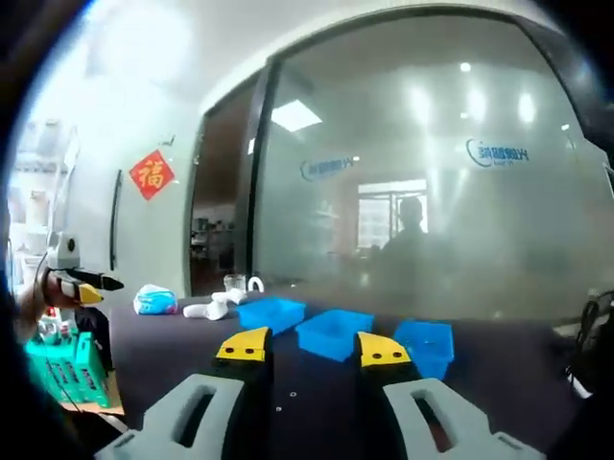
How far back from the lens is point (x=312, y=322), in inches? A rough figure will do. Just the number.
17
Estimate the distance between the camera and point (x=419, y=75). Report lengths in inches. A rough figure will do. Just the number.
21
I need to know which of point (x=171, y=164) and point (x=318, y=340) is farther from the camera.
point (x=171, y=164)
Say the depth of point (x=438, y=216). Report lengths in inches. A rough figure will do. Just the number.
21
